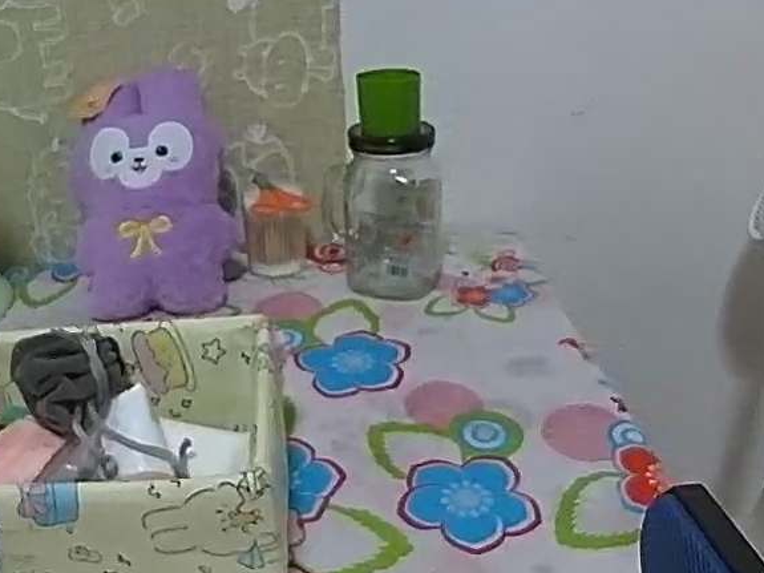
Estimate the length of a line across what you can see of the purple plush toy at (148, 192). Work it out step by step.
Real span ≈ 12.6 cm
Edges: (75, 199), (218, 187)
Apparent span = √((218 - 75)² + (199 - 187)²) = 144 px
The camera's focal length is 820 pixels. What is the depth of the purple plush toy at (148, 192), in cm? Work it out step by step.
Distance = focal length × real span / apparent span = 820 × 12.6 / 144 = 71.8 cm
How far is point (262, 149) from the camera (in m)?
0.784
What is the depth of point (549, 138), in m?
0.792
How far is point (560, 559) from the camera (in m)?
0.400
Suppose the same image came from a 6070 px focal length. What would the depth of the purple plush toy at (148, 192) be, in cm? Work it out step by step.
Distance = focal length × real span / apparent span = 6070 × 12.6 / 144 = 531.1 cm
